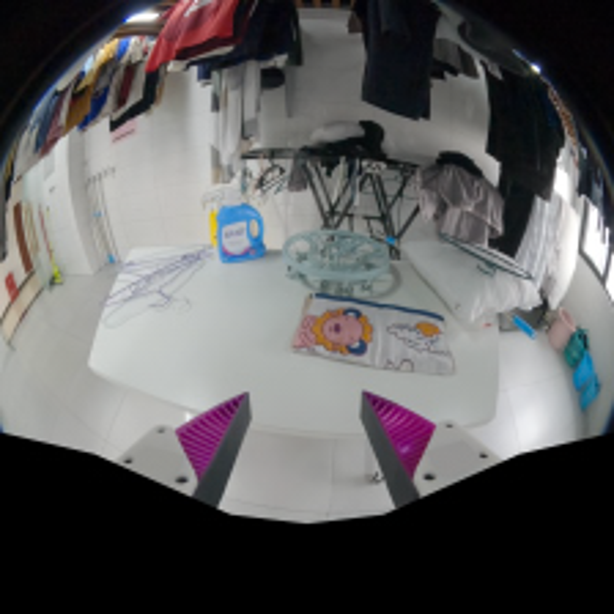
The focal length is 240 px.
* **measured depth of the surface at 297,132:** 53.2 in
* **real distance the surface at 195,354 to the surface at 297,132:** 62.9 in
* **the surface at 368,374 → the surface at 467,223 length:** 45.0 in
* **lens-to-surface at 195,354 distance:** 17.4 in
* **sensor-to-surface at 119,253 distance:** 78.9 in
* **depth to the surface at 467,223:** 41.1 in
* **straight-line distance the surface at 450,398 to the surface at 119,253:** 117.4 in
